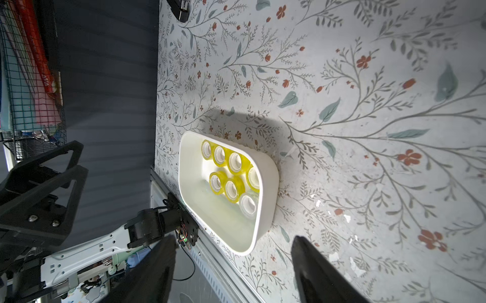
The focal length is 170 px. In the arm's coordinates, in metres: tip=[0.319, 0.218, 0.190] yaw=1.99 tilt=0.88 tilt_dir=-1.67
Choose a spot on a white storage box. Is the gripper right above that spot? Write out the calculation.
White storage box: at (238, 230)
Going straight down, the gripper lands at: (338, 183)
Gap right in the image ≈ -0.163 m
Gap up in the image ≈ -0.118 m
Image right, in the arm's axes = (cos(yaw), sin(yaw)) = (cos(1.99), sin(1.99)) = (-0.407, 0.913)
Image up, in the arm's axes = (-sin(yaw), cos(yaw)) = (-0.913, -0.407)
Move = gap right × image right + gap up × image up = -0.163 × (-0.407, 0.913) + (-0.118) × (-0.913, -0.407) = (0.174, -0.101) m
Target = tip + move = (0.319, 0.218) + (0.174, -0.101) = (0.493, 0.117) m
Length of the move = √(0.174² + (-0.101)²) = 0.201 m
Lined up (within 0.02 m)? 0.201 ≥ 0.02, so no
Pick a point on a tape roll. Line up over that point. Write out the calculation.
Tape roll: at (248, 199)
Going straight down, the gripper lands at: (338, 183)
Gap right in the image ≈ -0.151 m
Gap up in the image ≈ -0.059 m
Image right, in the arm's axes = (cos(yaw), sin(yaw)) = (cos(1.99), sin(1.99)) = (-0.407, 0.913)
Image up, in the arm's axes = (-sin(yaw), cos(yaw)) = (-0.913, -0.407)
Move = gap right × image right + gap up × image up = -0.151 × (-0.407, 0.913) + (-0.059) × (-0.913, -0.407) = (0.115, -0.114) m
Target = tip + move = (0.319, 0.218) + (0.115, -0.114) = (0.434, 0.104) m
Length of the move = √(0.115² + (-0.114)²) = 0.162 m
Lined up already (within 0.02 m)? 0.162 ≥ 0.02, so no
